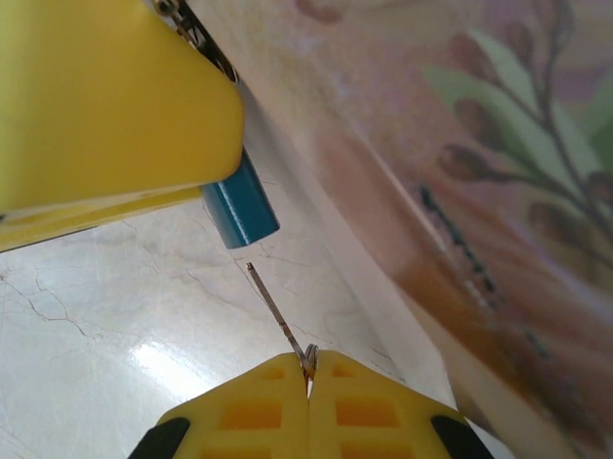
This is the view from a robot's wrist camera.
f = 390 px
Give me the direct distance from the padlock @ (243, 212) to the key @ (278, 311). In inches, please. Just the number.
3.4
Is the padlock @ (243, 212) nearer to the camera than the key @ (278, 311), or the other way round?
padlock
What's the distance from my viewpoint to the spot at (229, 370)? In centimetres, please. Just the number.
15.1
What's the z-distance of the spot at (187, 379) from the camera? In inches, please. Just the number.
6.1
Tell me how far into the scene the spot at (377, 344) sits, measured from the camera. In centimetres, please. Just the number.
14.2
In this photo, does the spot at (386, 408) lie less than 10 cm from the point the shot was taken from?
Yes
